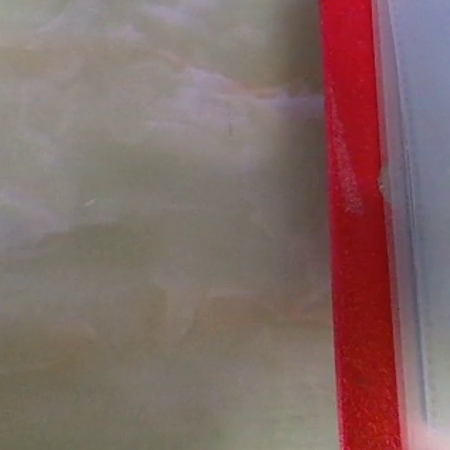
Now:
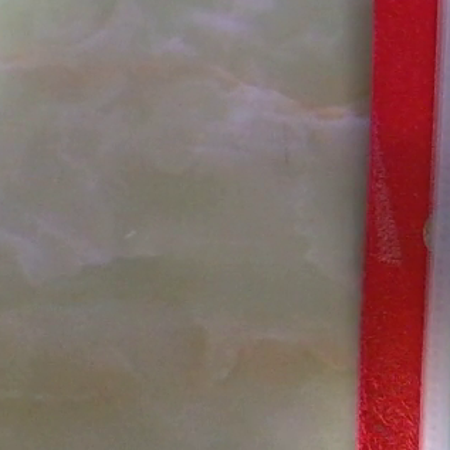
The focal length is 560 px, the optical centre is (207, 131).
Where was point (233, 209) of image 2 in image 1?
[185, 177]
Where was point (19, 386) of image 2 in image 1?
out of view
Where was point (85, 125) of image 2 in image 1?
[44, 102]
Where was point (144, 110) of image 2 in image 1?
[100, 88]
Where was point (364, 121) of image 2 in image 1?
[295, 99]
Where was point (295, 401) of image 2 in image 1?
[249, 352]
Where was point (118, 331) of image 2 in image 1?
[79, 296]
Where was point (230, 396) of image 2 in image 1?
[189, 353]
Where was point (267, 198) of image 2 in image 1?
[215, 166]
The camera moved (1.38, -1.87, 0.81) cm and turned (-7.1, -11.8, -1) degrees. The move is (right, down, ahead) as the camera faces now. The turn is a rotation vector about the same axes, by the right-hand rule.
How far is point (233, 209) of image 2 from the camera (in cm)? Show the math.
Match in image 1: (185, 177)
Lens distortion: small
Without the rotation = (185, 177) rotated by (7.1, 11.8, 1) degrees = (301, 108)
Shift in y = 108 - 209 = -101 px
Pixels from centre = 108 - 131 = -23 px
Depth = (focal length * move down - pixels from centre * move ahead) / shift = (560 * (-1.87) - (-23) * 0.81) / (-101) = (-1047.2 - (-18.63)) / (-101) = -1028.57 / (-101) = 10.2 cm
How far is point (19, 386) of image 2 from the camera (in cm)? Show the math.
Match in image 1: out of view, so can't triangulate
Estimated depth ~ 9.8 cm
